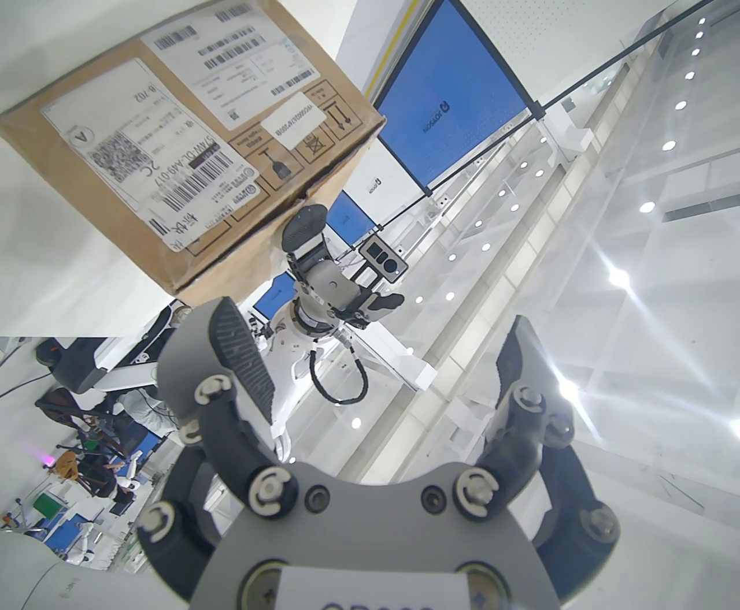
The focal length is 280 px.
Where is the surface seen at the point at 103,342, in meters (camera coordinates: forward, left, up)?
(1.583, 1.653, -0.226)

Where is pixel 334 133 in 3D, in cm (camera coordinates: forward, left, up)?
(23.7, 3.6, 15.0)

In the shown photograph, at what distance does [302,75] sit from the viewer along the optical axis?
227mm

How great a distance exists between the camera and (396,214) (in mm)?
3640

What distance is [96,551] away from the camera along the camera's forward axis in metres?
3.591

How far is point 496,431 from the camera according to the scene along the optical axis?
76mm

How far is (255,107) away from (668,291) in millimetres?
5501

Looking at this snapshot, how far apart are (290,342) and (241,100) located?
0.873ft

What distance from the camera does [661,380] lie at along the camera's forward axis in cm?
345.2

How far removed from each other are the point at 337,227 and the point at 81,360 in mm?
3640

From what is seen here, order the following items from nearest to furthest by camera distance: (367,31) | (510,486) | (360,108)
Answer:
(510,486), (360,108), (367,31)

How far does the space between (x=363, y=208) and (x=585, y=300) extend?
412.8 cm

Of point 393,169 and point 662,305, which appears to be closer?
point 393,169

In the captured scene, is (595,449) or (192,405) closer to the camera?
(192,405)

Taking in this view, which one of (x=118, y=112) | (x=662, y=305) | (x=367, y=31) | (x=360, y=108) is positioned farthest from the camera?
(x=662, y=305)

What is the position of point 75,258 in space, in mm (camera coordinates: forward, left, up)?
(323, 378, 59)

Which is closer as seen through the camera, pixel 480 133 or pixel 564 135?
pixel 480 133

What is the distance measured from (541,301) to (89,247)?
619.8cm

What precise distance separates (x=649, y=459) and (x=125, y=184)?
539.4cm

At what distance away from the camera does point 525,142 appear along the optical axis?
641.1 cm

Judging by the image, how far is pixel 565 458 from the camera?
0.072m

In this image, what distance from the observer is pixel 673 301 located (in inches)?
140.48

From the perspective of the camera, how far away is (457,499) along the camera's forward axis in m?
0.057
